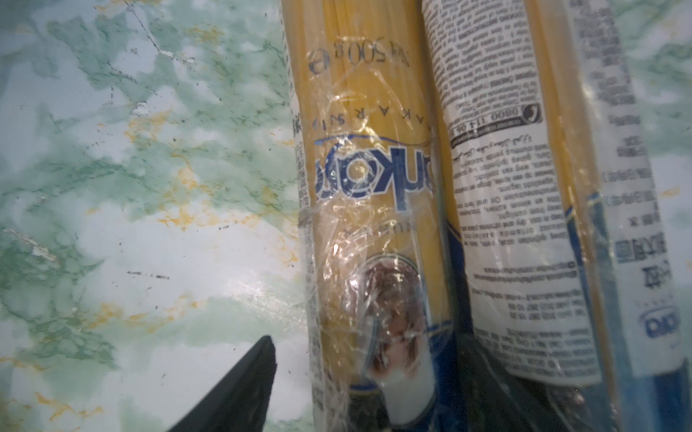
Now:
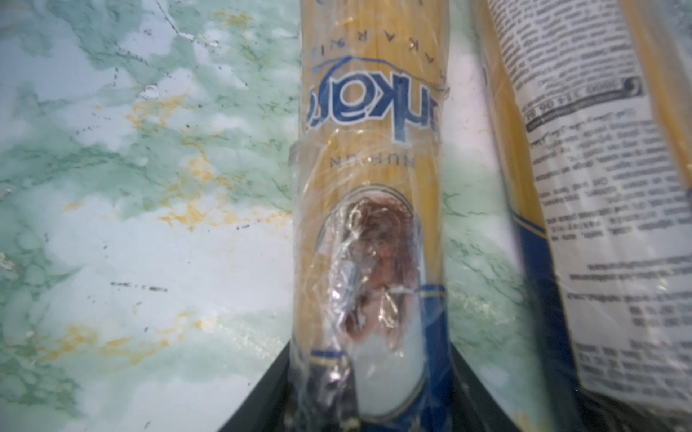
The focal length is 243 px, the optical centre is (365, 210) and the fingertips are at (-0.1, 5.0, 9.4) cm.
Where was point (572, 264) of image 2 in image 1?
[475, 266]
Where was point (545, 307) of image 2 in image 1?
[461, 297]
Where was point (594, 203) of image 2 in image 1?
[490, 217]
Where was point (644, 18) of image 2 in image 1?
[552, 44]
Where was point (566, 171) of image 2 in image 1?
[472, 188]
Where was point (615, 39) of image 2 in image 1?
[521, 66]
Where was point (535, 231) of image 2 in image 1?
[455, 235]
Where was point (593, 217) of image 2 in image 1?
[488, 229]
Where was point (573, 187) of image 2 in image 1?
[476, 203]
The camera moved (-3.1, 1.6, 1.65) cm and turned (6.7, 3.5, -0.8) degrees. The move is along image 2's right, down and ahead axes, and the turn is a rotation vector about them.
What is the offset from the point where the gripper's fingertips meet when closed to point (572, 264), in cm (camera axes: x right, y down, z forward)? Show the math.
Match in image 1: (475, 266)
Lens distortion: small
With the camera's turn undone = (475, 266) rotated by (-6.7, -3.5, 0.8) degrees = (460, 296)
Shift in x = 460 - 572 = -112 px
Pixels from centre = 460 - 365 = 95 px
Depth = (focal length * move right - pixels from centre * move ahead) / shift = (243 * (-3.1) - 95 * 1.65) / (-112) = (-753.3 - 156.75) / (-112) = -910.05 / (-112) = 8.1 cm
Right of the camera = (x - centre x) * depth / focal length = (572 - 365) * 8.1 / 243 = 6.9 cm
Down from the camera = (y - centre y) * depth / focal length = (264 - 210) * 8.1 / 243 = 1.8 cm
From the fingertips = (right, down, depth) - fingertips = (6.9, 1.8, 8.1) - (-0.1, 5.0, 9.4) = (7.0, -3.2, -1.3) cm
Would the fingertips close on that exact spot? no
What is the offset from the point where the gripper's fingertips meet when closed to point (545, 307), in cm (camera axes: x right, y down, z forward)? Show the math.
Match in image 1: (461, 297)
Lens distortion: small
With the camera's turn undone = (461, 297) rotated by (-6.7, -3.5, 0.8) degrees = (447, 330)
Shift in x = 447 - 545 = -98 px
Pixels from centre = 447 - 365 = 82 px
Depth = (focal length * move right - pixels from centre * move ahead) / shift = (243 * (-3.1) - 82 * 1.65) / (-98) = (-753.3 - 135.3) / (-98) = -888.6 / (-98) = 9.1 cm
Right of the camera ≈ 6.7 cm
Down from the camera ≈ 3.4 cm
From the fingertips = (right, down, depth) - fingertips = (6.7, 3.4, 9.1) - (-0.1, 5.0, 9.4) = (6.8, -1.6, -0.3) cm
Would the fingertips close on that exact spot? no
